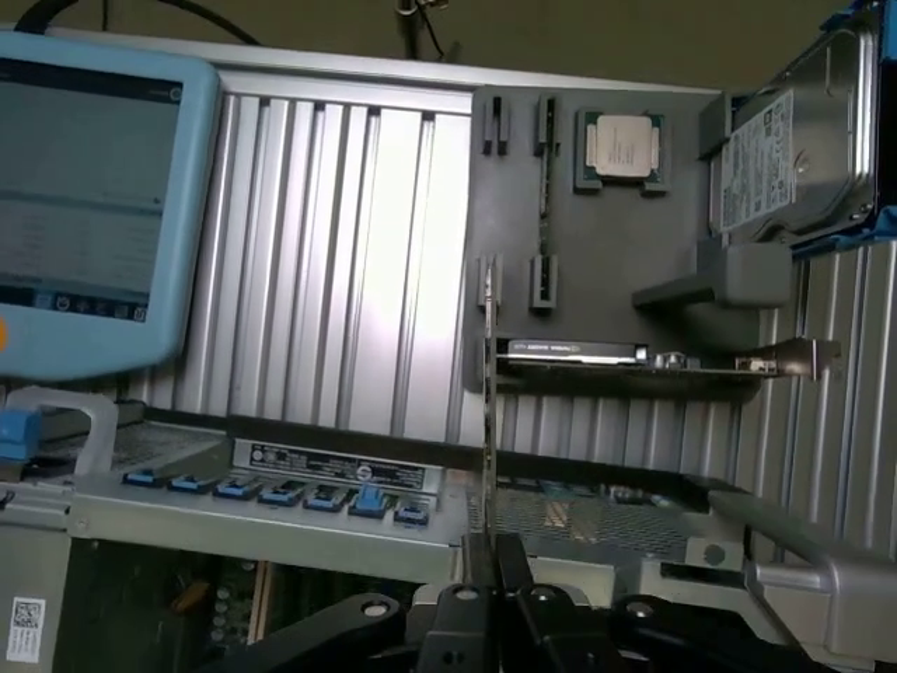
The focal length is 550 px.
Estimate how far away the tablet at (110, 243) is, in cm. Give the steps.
Physical span ~ 21.7 cm
Edge pixels: (110, 46), (110, 373)
Span in the image = 373 - 46 = 327 px
Depth = focal length * physical span / span in the image = 550 * 21.7 / 327 = 36.5 cm
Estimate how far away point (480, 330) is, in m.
0.39
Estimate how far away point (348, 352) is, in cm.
39.0
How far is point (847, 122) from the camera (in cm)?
25.1
